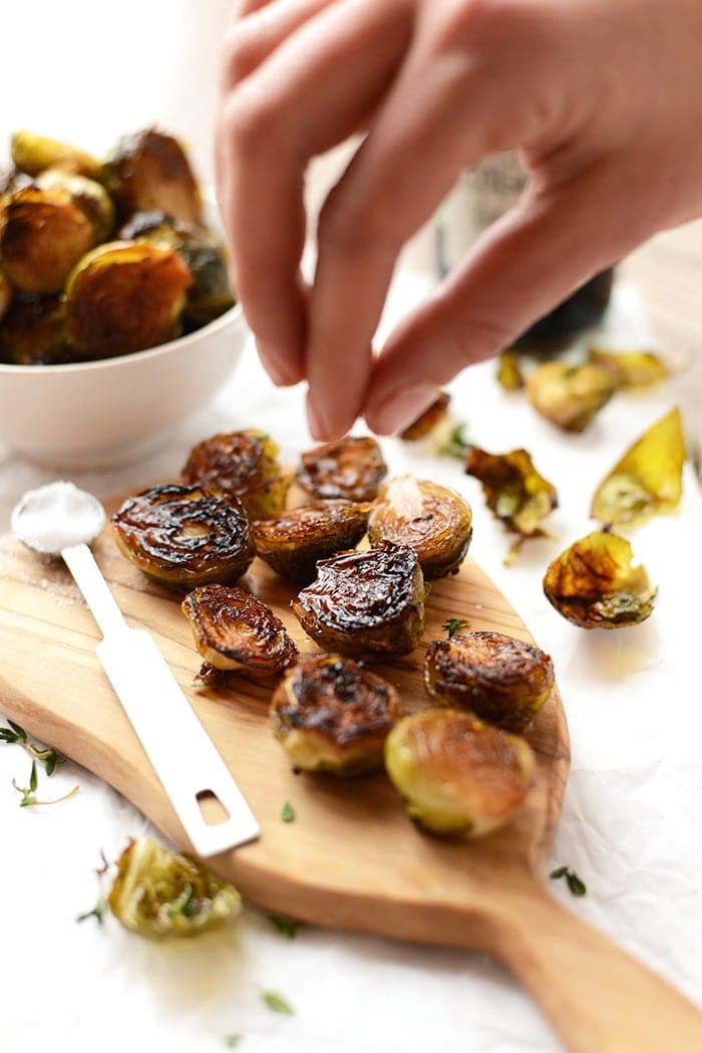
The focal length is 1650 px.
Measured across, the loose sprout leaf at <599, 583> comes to 27 millimetres.
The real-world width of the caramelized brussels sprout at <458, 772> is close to 30 millimetres.
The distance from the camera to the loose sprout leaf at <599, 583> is 403 millimetres.
